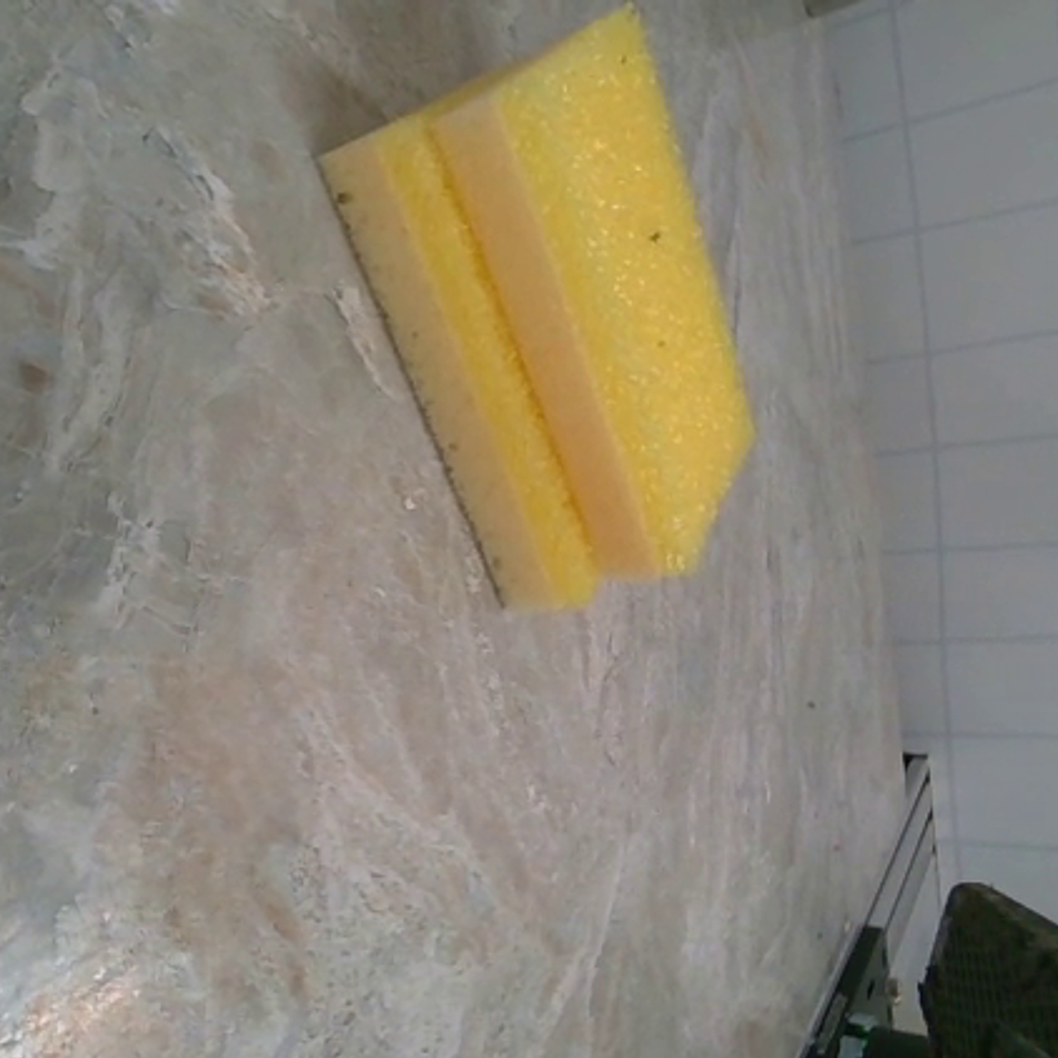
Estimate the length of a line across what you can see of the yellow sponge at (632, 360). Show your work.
Physical span ~ 11.4 cm
Endpoints: (532, 60), (698, 557)
Span in the image = sqrt((698 - 532)**2 + (557 - 60)**2) = 524 px
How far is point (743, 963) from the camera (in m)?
0.38
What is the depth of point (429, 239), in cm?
19.9
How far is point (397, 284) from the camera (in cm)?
20.6
